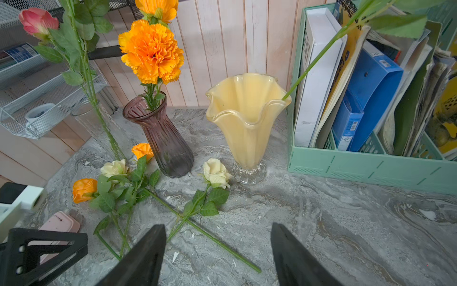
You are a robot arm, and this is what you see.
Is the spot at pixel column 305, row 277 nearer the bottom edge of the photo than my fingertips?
Yes.
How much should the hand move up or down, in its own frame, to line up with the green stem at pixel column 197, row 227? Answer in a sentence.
The up/down offset of the green stem at pixel column 197, row 227 from the tool axis, in the gripper frame, is 241 mm down.
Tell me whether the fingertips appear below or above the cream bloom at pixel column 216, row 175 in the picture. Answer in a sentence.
In the picture, the fingertips are below the cream bloom at pixel column 216, row 175.
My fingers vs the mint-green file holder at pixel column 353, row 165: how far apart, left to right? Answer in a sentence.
The arm's lateral step to align the jaws with the mint-green file holder at pixel column 353, row 165 is 283 mm right.
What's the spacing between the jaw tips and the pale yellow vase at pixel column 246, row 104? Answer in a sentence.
The pale yellow vase at pixel column 246, row 104 sits 280 mm from the gripper's fingertips.
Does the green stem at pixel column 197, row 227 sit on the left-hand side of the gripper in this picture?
Yes.
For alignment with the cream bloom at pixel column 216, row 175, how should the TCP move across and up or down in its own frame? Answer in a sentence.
In the end effector's frame, pointing the fingers straight at the cream bloom at pixel column 216, row 175 calls for a shift of 10 mm left and 160 mm down.
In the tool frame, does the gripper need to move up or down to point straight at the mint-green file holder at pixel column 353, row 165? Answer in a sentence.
For pointing at the mint-green file holder at pixel column 353, row 165, the required vertical shift in the end effector's frame is down.
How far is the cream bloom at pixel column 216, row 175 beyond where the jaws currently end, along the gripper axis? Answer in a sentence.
The cream bloom at pixel column 216, row 175 lies ahead of the gripper tips, along the gripper axis, by 256 mm.
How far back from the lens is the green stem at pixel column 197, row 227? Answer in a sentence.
In camera coordinates, the green stem at pixel column 197, row 227 has a depth of 365 mm.
